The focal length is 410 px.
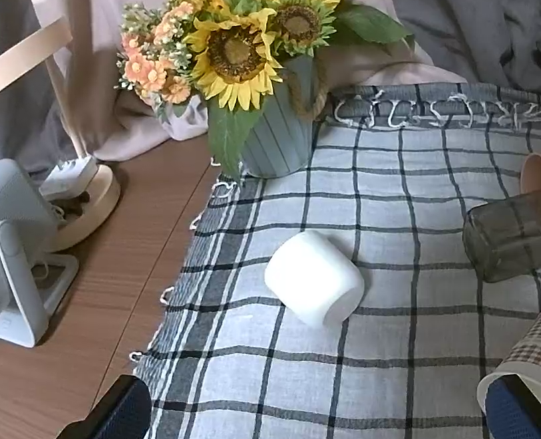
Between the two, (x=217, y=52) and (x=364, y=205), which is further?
(x=364, y=205)

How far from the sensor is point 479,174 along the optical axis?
0.450 metres

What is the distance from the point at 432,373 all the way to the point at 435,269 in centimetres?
11.0

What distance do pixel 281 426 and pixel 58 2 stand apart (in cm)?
65.8

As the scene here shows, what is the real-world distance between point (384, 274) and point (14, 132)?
0.761 metres

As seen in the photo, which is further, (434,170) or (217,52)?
(434,170)

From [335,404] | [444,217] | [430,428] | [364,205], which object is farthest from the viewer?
[364,205]

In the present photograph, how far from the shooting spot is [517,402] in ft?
0.256

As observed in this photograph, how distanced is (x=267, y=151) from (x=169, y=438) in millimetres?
342

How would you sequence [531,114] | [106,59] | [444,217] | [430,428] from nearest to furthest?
[430,428]
[444,217]
[531,114]
[106,59]

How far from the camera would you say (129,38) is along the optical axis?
1.215 ft

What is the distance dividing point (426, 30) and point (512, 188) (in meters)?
0.288

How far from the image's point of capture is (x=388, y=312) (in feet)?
1.124

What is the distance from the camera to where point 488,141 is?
493 millimetres

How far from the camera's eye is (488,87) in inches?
20.26

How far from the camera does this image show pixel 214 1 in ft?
1.147

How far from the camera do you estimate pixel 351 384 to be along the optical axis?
301 millimetres

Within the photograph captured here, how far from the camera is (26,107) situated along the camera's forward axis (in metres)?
0.709

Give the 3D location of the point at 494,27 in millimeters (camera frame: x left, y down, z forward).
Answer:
(-283, -264, 439)

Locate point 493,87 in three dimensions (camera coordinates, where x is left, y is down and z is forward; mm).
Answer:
(-317, -202, 512)

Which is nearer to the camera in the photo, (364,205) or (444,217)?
(444,217)

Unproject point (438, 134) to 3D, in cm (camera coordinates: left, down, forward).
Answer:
(-22.8, -12.2, 52.5)

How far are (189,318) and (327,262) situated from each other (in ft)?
0.505
